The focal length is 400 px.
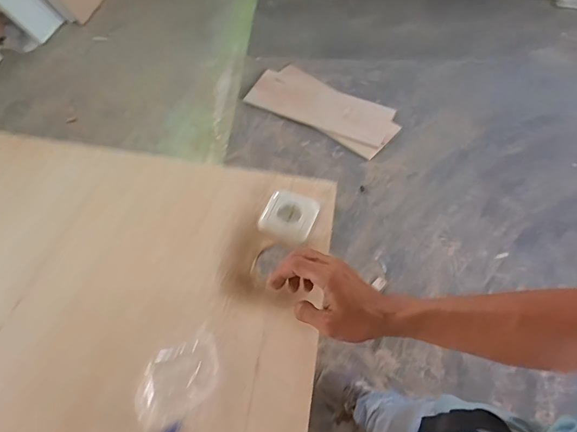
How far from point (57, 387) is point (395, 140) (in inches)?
62.00

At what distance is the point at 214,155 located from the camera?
68.40 inches

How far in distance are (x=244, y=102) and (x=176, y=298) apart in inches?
54.34

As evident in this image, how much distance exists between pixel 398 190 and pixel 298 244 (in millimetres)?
1093

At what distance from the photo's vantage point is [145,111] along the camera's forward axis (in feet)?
6.166

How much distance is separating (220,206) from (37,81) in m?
1.912

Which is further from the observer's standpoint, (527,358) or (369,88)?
(369,88)

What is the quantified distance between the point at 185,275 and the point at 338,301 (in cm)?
35.4

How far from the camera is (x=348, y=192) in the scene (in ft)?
5.381

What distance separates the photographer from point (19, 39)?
2.049 meters

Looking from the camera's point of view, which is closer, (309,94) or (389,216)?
(389,216)

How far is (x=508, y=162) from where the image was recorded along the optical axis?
171.4 cm

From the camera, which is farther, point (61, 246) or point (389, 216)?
point (389, 216)

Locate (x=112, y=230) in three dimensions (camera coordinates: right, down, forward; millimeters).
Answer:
(-299, 25, 685)

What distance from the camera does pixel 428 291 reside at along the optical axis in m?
1.436

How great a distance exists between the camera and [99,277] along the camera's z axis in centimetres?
66.1

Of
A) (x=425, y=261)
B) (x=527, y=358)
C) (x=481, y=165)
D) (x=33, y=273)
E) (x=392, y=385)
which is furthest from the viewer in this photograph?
(x=481, y=165)

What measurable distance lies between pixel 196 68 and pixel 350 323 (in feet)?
5.895

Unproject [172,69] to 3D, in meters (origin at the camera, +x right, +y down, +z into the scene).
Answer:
(-0.548, -0.692, 1.908)

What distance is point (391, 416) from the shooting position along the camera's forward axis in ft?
2.416

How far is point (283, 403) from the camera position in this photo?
0.510m

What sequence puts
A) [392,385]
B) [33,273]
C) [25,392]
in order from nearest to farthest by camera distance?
[25,392] < [33,273] < [392,385]

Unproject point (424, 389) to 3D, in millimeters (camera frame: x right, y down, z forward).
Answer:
(419, 536, 1246)
